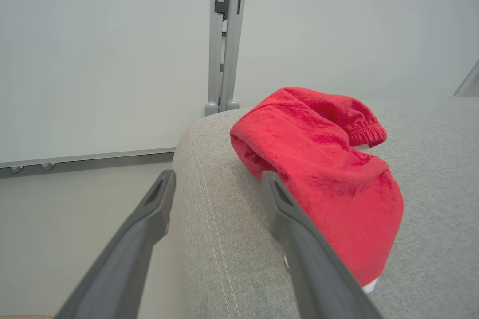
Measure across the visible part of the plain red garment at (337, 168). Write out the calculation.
Actual size ≈ 14.5 cm
Edge pixels: (267, 97), (397, 230)
Size in pixels = √((397 − 267)² + (230 − 97)²) = 186 px
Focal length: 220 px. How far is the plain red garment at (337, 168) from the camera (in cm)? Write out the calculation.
Distance from the camera = focal length × actual size ÷ size in pixels = 220 × 14.5 ÷ 186 = 17.2 cm
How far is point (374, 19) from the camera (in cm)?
58.8
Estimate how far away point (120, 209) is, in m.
0.63
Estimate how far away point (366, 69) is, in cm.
68.8
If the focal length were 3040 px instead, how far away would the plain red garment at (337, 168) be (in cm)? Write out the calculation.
Distance from the camera = focal length × actual size ÷ size in pixels = 3040 × 14.5 ÷ 186 = 237.0 cm
